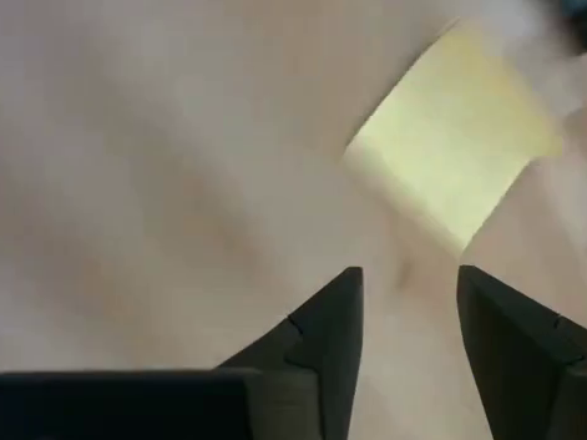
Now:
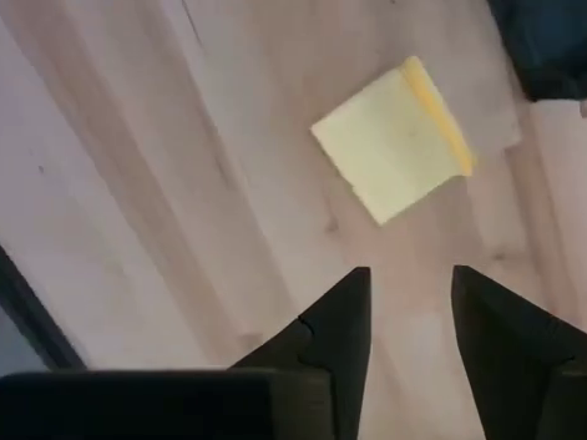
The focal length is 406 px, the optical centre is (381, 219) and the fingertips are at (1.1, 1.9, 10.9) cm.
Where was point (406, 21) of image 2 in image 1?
out of view
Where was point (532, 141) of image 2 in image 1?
out of view
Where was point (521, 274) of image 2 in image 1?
out of view
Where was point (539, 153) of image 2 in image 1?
out of view
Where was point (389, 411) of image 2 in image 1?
out of view
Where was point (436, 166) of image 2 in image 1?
[510, 153]
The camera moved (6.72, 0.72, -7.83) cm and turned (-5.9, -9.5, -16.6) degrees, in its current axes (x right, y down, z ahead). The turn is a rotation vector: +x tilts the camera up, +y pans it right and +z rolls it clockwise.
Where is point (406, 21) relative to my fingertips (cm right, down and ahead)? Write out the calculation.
In image 1: out of view, so can't triangulate
Estimated depth ≈ 23.4 cm
Right of the camera = (x − centre x) × depth / focal length = (406 − 381) × 23.4 / 406 = 1.4 cm
Down from the camera = (y − centre y) × depth / focal length = (21 − 219) × 23.4 / 406 = -11.4 cm
From the fingertips = (right, down, depth) − fingertips = (1.4, -11.4, 23.4) − (1.1, 1.9, 10.9) = (0.3, -13.3, 12.5) cm
Is that point where the fingertips would close? no
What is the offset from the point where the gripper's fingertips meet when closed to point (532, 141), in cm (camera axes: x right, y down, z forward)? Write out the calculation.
In image 1: out of view, so can't triangulate
Estimated depth ≈ 26.8 cm
Right of the camera = (x − centre x) × depth / focal length = (532 − 381) × 26.8 / 406 = 10.0 cm
Down from the camera = (y − centre y) × depth / focal length = (141 − 219) × 26.8 / 406 = -5.1 cm
From the fingertips = (right, down, depth) − fingertips = (10.0, -5.1, 26.8) − (1.1, 1.9, 10.9) = (8.9, -7.0, 15.9) cm
Is that point where the fingertips would close? no
